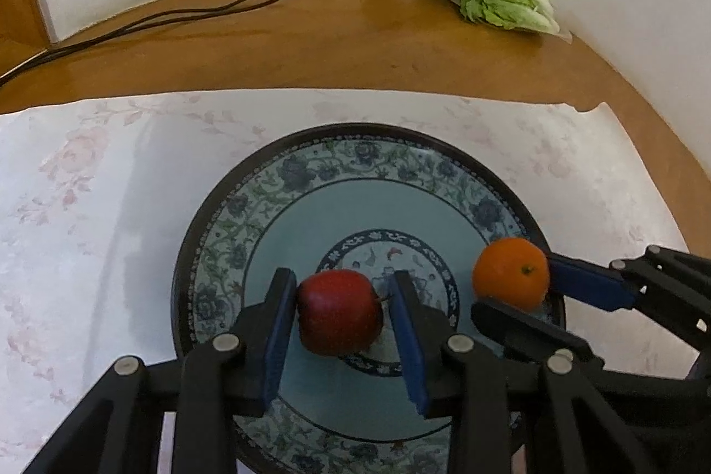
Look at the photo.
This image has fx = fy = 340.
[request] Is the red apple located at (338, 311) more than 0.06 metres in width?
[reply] No.
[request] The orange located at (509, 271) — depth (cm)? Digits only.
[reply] 12.3
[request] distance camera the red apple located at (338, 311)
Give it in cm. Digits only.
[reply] 10.4
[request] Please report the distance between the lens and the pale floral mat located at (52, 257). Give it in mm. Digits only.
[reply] 122
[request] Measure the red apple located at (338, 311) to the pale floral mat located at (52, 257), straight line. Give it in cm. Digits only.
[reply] 14.6
